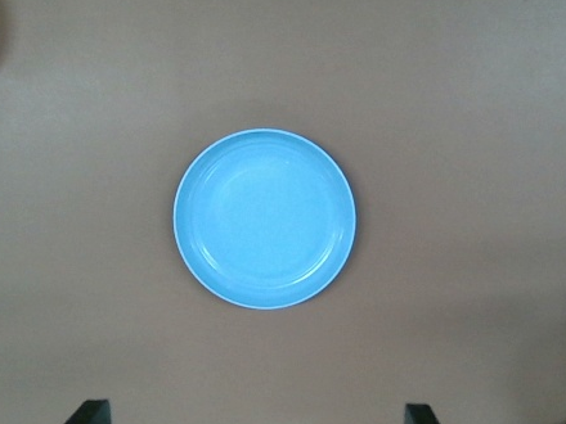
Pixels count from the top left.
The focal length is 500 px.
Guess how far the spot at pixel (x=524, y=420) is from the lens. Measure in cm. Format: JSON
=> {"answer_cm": 58.7}
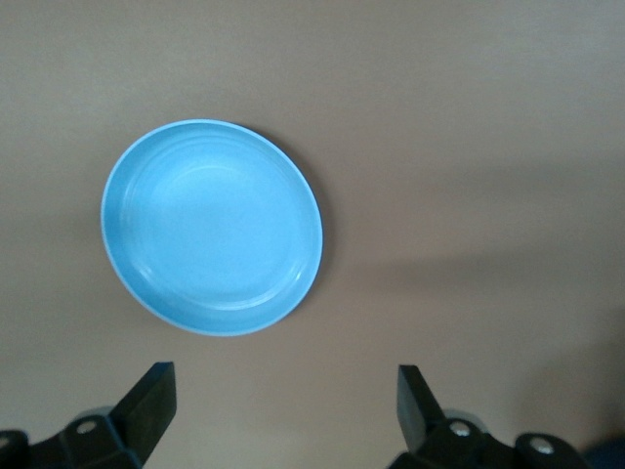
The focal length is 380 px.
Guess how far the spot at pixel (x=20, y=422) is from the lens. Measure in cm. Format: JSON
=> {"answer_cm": 44.7}
